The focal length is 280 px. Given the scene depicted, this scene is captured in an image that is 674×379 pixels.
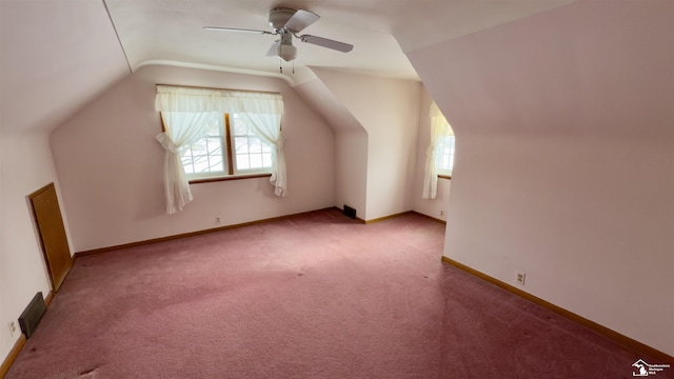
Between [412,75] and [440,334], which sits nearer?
[440,334]

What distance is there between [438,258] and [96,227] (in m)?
4.17

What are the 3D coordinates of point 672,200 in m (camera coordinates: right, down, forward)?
(2.19, 0.07, 1.85)

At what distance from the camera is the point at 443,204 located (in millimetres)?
4590

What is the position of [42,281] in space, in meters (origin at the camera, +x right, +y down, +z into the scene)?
(-2.55, 0.80, 2.44)

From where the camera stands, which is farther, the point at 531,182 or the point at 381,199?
the point at 381,199

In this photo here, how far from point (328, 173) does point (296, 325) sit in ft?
10.4

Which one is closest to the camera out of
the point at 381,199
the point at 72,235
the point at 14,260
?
the point at 14,260

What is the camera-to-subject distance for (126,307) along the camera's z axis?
2475 millimetres

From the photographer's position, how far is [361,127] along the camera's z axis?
426 centimetres

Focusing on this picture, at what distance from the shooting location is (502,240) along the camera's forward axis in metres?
2.78

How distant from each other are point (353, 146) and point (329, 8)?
2833 mm

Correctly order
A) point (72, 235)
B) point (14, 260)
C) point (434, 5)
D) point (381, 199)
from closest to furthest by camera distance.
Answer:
point (434, 5)
point (14, 260)
point (72, 235)
point (381, 199)

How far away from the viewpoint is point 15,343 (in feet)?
6.39

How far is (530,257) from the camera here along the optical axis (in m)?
2.59

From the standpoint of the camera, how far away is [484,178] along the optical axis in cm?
286

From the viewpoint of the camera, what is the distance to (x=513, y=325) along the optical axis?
2277mm

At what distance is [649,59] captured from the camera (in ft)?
4.99

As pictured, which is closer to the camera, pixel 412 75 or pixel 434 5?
pixel 434 5

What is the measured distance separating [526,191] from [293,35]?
7.95ft

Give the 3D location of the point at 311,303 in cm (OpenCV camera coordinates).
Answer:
(-23, 103, 255)

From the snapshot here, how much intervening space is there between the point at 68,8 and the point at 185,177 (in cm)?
265

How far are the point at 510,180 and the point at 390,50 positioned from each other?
171 cm
